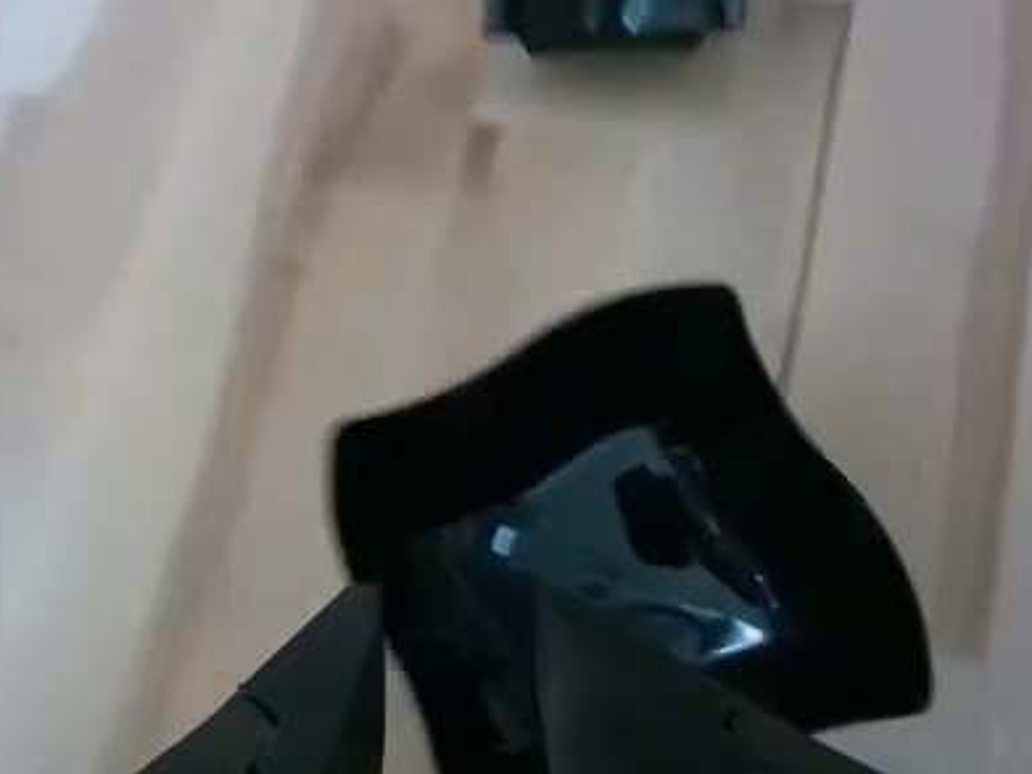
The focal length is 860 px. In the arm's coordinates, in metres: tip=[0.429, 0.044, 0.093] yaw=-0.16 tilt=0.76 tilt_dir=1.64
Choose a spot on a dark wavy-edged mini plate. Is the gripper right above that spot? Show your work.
Dark wavy-edged mini plate: pixel (647, 561)
Spot straight below the gripper: (503, 682)
Error right in the picture ≈ 0.026 m
Error up in the picture ≈ 0.020 m
Picture right, in the arm's axes = (cos(yaw), sin(yaw)) = (cos(-0.16), sin(-0.16)) = (0.987, -0.159)
Picture up, in the arm's axes = (-sin(yaw), cos(yaw)) = (0.159, 0.987)
Move = error right × picture right + error up × picture up = 0.026 × (0.987, -0.159) + 0.020 × (0.159, 0.987) = (0.029, 0.016) m
Goal = tip + move = (0.429, 0.044) + (0.029, 0.016) = (0.458, 0.060) m
Distance to move = √(0.029² + 0.016²) = 0.033 m
Lined up (within 0.02 m)? 0.033 ≥ 0.02, so no
